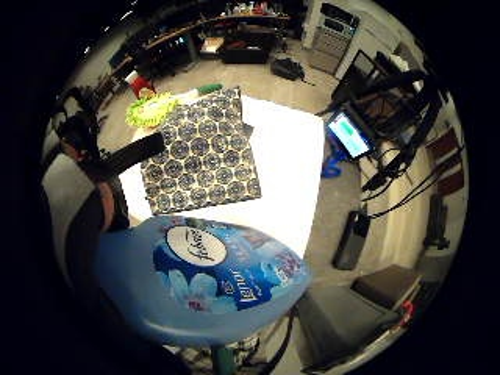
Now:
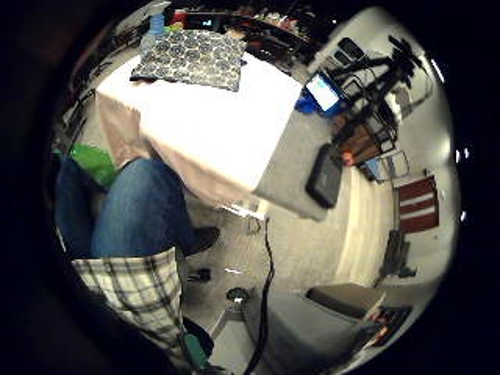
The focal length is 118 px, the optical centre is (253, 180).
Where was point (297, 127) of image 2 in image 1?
[326, 203]
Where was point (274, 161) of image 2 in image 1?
[307, 254]
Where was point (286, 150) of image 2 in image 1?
[316, 239]
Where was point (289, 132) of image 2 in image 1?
[319, 216]
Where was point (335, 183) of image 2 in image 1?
[357, 251]
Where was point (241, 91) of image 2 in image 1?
[264, 192]
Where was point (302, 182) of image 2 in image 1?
[329, 258]
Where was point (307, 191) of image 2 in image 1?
[333, 263]
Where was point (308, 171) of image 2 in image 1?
[336, 246]
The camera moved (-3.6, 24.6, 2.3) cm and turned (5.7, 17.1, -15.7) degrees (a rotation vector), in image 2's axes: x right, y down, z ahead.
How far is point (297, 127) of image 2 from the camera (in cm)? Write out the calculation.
Match in image 1: (326, 203)
Lens distortion: too large to triangulate
Depth by eye ≈ 25.9 cm
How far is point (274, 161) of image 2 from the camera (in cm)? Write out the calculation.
Match in image 1: (307, 254)
Lens distortion: too large to triangulate
Depth by eye ≈ 20.6 cm
